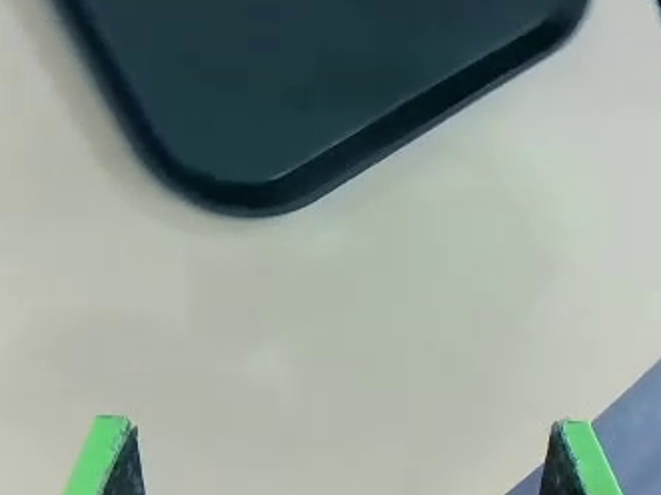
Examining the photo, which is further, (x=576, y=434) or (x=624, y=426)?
(x=624, y=426)

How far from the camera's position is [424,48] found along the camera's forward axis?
335 mm

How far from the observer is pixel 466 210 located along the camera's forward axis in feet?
1.216

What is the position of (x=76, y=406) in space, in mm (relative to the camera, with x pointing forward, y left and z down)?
(311, 116, 73)

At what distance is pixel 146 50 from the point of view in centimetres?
28.5

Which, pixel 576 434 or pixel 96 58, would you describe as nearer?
pixel 576 434

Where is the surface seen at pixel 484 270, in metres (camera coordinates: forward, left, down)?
(0.384, -0.083, 0.013)

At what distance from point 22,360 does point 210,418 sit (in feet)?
0.309

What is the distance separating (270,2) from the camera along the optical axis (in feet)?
0.988

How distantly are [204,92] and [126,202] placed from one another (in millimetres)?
57

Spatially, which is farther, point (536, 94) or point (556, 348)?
point (556, 348)

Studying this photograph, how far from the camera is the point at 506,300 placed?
394 millimetres

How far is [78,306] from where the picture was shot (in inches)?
11.86

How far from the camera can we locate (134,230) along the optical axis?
0.999 feet

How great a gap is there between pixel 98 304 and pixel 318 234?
0.107 metres

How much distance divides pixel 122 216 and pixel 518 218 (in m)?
0.209

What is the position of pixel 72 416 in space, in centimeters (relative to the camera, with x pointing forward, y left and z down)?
(31.1, 11.8, 7.7)

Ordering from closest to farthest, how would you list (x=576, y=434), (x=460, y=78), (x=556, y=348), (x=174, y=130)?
(x=576, y=434)
(x=174, y=130)
(x=460, y=78)
(x=556, y=348)

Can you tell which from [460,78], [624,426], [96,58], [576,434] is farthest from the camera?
[624,426]

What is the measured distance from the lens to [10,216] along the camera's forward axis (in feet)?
0.922

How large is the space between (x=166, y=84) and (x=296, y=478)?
210 mm

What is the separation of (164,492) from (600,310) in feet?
0.911

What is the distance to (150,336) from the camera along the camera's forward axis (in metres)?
0.318
